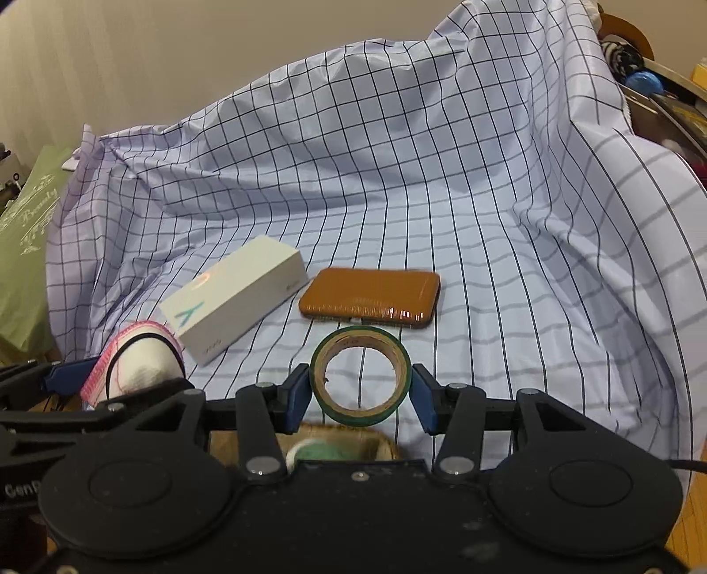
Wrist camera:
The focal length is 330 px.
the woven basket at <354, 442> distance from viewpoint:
26.8 centimeters
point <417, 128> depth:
48.6 centimeters
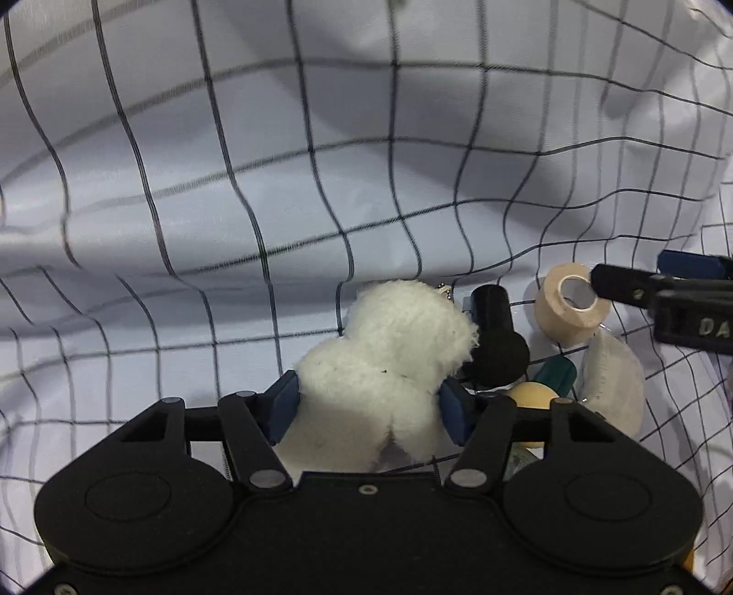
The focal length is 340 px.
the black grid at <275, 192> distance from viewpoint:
14.2 centimeters
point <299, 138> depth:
12.4 centimeters
